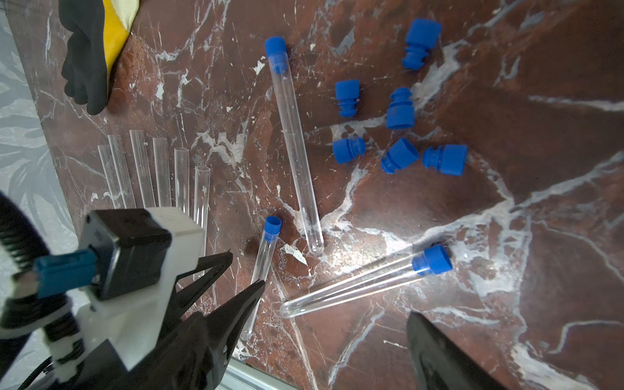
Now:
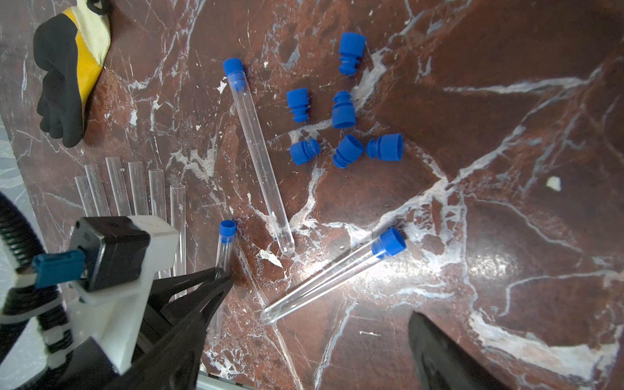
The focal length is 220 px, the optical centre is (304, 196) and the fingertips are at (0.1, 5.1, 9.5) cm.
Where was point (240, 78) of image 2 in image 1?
[282, 60]
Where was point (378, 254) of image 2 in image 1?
[420, 271]
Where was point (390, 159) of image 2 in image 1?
[451, 172]
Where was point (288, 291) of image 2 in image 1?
[311, 289]
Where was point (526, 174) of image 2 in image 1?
[617, 208]
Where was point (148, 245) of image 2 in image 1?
[169, 246]
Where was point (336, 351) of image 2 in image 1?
[355, 355]
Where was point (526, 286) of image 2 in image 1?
[589, 329]
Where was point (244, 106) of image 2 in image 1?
[284, 92]
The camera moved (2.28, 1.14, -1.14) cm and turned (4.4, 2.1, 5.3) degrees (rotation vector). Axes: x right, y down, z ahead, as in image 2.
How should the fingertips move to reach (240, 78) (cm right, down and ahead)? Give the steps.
Match in image 1: (282, 60)
Lens distortion: small
With the camera's turn undone = (282, 60) rotated by (-4.4, -2.1, -5.3) degrees = (264, 85)
Disparity in x = 264 − 240 = 24 px
Pixels from centre = 264 − 304 = -40 px
Depth = (focal length × move right − pixels from centre × move ahead) / disparity = (220 × 2.28 − (-40) × (-1.14)) / 24 = (501.6 − 45.6) / 24 = 456 / 24 = 19.0 cm
Right of the camera ≈ -5.6 cm
Down from the camera ≈ -9.5 cm
From the fingertips = (right, down, depth) − fingertips = (-5.6, -9.5, 19.0) − (0.1, 5.1, 9.5) = (-5.7, -14.6, 9.5) cm
Between the fingers? no
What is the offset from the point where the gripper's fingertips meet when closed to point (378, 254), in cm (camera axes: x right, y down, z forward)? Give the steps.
Match in image 1: (420, 271)
Lens distortion: small
With the camera's turn undone = (420, 271) rotated by (-4.4, -2.1, -5.3) degrees = (420, 278)
Disparity in x = 420 − 378 = 42 px
Pixels from centre = 420 − 304 = 116 px
Depth = (focal length × move right − pixels from centre × move ahead) / disparity = (220 × 2.28 − 116 × (-1.14)) / 42 = (501.6 − (-132.24)) / 42 = 633.84 / 42 = 15.1 cm
Right of the camera ≈ 5.1 cm
Down from the camera ≈ 3.8 cm
From the fingertips = (right, down, depth) − fingertips = (5.1, 3.8, 15.1) − (0.1, 5.1, 9.5) = (5.0, -1.3, 5.6) cm
Between the fingers? no
